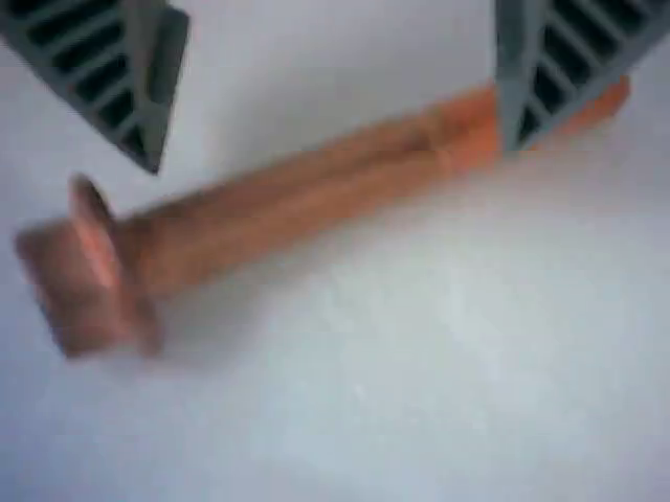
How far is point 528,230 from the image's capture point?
0.444ft

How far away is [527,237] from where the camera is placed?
13.6cm

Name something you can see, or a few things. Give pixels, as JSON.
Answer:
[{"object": "bolt", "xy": [284, 204]}]
